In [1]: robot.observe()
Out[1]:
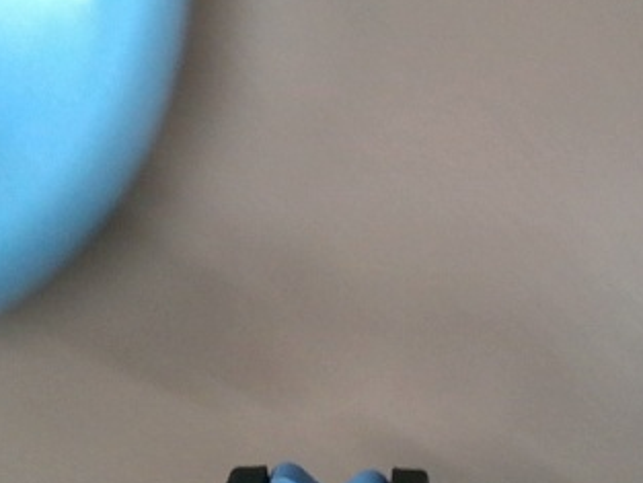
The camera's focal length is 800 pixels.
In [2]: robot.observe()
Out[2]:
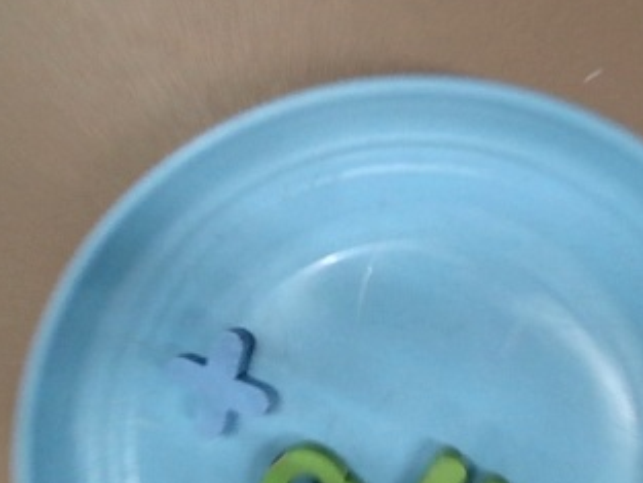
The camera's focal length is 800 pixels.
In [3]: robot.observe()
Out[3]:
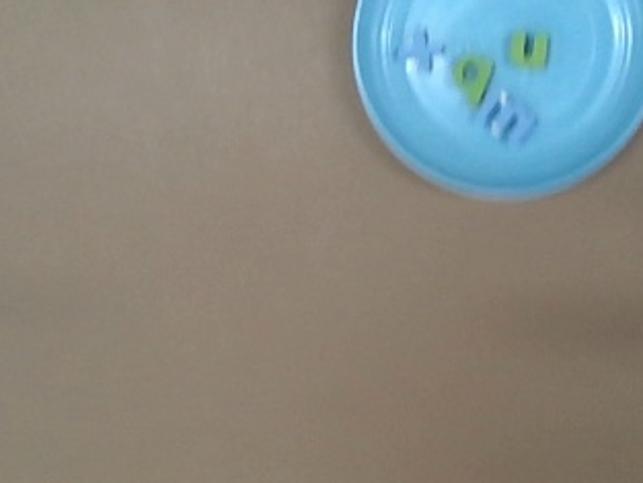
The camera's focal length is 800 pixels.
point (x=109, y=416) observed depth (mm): 628
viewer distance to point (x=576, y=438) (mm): 564
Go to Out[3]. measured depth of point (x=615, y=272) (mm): 539
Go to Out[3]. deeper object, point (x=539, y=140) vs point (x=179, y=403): point (x=179, y=403)
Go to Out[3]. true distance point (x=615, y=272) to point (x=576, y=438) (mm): 125
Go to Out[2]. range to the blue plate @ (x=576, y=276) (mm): 198
